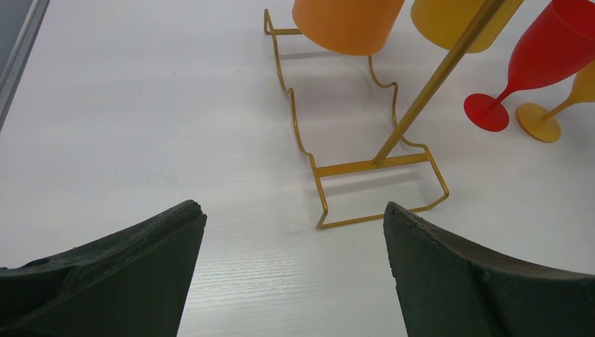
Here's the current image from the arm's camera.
How far forward must the end effector still travel before its fingertips draw level with the gold rack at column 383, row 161?
Answer: About 15.2 centimeters
how far is the gold rack off the gripper centerline, left or right?
Answer: 9.8 centimeters right
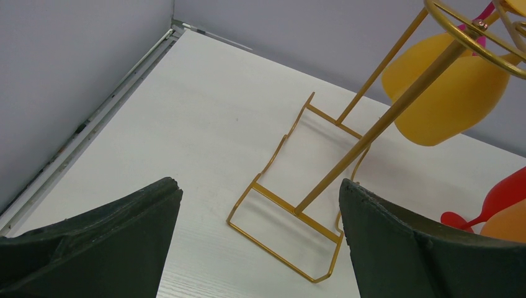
How far forward must the end effector still travel before its fingertips draw level with the gold rack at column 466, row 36?
Answer: About 8.6 centimeters
how far is the gold rack off the gripper centerline, left or right?
Answer: 13.3 centimeters right
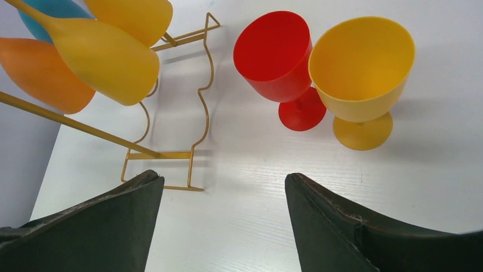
How far forward must the end effector still travel before its fingertips draw level with the gold rack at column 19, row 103?
Answer: About 12.4 centimeters
how far is the gold rack off the gripper centerline, left or right?
Answer: 21.5 centimeters left
